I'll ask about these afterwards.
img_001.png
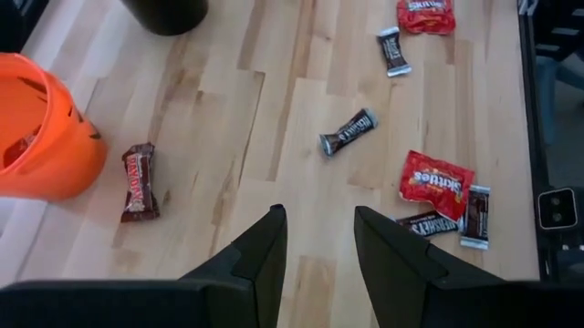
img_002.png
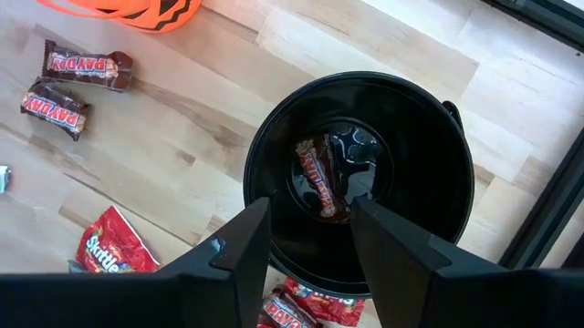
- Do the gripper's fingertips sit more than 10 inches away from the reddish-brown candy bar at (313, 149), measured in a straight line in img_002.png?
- no
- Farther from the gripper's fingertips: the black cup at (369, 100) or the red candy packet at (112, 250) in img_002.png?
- the red candy packet
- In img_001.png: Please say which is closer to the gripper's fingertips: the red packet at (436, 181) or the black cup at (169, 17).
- the red packet
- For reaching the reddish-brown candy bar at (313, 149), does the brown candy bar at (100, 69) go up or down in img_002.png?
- down
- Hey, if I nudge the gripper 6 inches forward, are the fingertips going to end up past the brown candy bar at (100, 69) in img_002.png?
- no
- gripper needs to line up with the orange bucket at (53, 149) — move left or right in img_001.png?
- left
